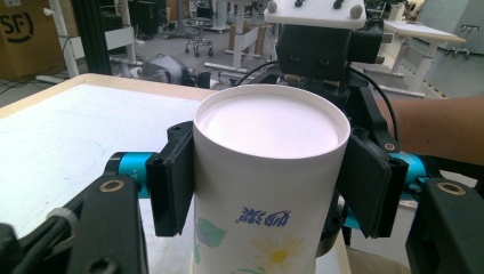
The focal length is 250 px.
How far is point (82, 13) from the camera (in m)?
1.09
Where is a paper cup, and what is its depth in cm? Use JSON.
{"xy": [271, 131], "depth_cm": 8.8}
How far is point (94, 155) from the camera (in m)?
0.33
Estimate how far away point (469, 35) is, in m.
3.34
